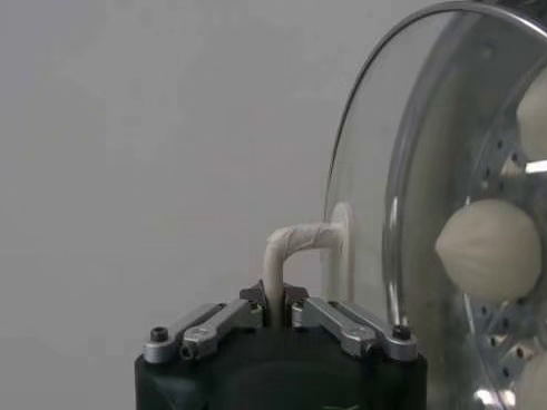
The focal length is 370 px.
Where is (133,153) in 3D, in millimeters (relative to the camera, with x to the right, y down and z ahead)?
(-196, -72, 499)

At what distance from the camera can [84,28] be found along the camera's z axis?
0.507 metres

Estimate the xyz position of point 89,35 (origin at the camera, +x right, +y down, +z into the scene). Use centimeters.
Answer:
(-26.2, -24.2, 50.7)

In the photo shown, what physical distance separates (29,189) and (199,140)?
245 millimetres

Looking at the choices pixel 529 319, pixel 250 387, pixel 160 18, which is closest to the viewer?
pixel 250 387

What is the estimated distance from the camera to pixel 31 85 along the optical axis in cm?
49.5

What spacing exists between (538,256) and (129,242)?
44.0 cm

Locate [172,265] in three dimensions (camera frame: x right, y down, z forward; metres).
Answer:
(-0.139, 0.083, 0.491)

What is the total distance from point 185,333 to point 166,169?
1.247 feet

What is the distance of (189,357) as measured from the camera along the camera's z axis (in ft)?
0.481

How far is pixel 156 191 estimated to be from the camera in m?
0.498

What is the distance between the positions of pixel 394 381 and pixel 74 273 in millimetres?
467

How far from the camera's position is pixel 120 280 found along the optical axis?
48.3 cm

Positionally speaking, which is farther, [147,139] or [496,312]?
[147,139]

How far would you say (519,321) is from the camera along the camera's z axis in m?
0.264

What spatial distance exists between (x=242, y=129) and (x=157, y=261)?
0.708 feet

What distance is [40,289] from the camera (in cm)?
47.4

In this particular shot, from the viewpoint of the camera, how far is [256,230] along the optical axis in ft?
1.660

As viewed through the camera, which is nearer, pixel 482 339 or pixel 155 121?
pixel 482 339

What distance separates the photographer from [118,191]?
494mm

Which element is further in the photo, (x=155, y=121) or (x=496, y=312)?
(x=155, y=121)

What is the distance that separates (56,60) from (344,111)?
416 millimetres

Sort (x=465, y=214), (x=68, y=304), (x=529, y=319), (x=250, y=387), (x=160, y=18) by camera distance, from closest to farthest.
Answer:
(x=250, y=387) → (x=529, y=319) → (x=465, y=214) → (x=68, y=304) → (x=160, y=18)
